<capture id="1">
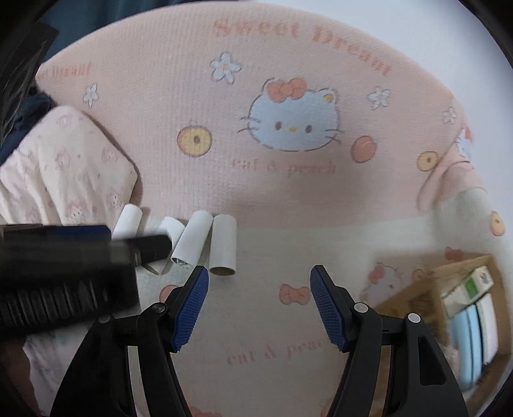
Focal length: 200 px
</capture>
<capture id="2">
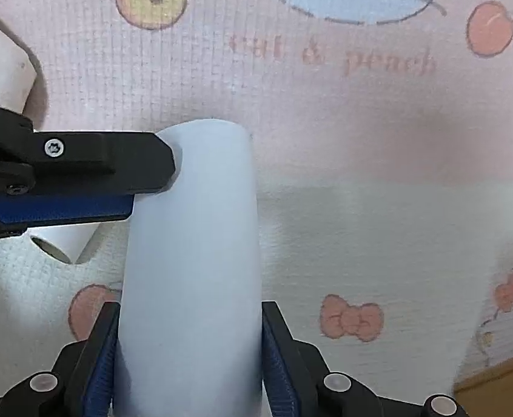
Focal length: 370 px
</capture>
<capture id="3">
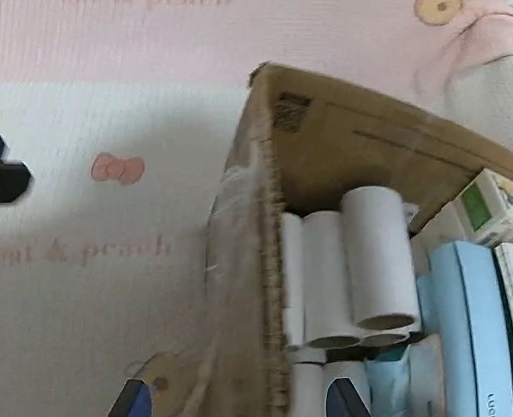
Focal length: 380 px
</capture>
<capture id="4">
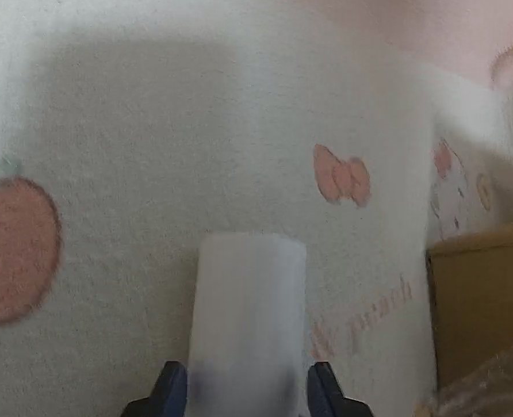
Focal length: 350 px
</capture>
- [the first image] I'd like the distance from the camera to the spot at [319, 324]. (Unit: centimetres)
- Roughly 27.6 cm.
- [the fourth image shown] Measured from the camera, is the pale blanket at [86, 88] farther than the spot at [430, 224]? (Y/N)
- N
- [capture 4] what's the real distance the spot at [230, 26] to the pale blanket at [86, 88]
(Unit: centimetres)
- Close to 9.9 cm.
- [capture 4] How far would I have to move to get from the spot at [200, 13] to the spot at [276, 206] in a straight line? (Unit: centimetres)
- My estimate is 12.2 cm.
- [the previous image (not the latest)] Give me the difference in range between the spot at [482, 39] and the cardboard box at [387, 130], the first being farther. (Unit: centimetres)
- The spot at [482, 39] is 13.5 cm farther back.
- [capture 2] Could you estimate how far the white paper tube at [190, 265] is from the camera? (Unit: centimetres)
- Estimated at 10.9 cm.
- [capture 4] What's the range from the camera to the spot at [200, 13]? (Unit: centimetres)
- 18.2 cm from the camera.
